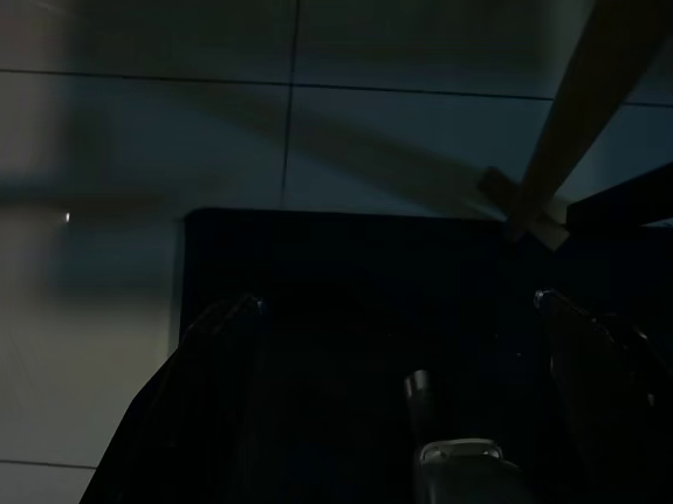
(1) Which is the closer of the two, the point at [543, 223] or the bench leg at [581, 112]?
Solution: The bench leg at [581, 112].
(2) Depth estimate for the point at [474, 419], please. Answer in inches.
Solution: 25 inches.
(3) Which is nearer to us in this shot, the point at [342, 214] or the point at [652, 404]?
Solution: The point at [652, 404].
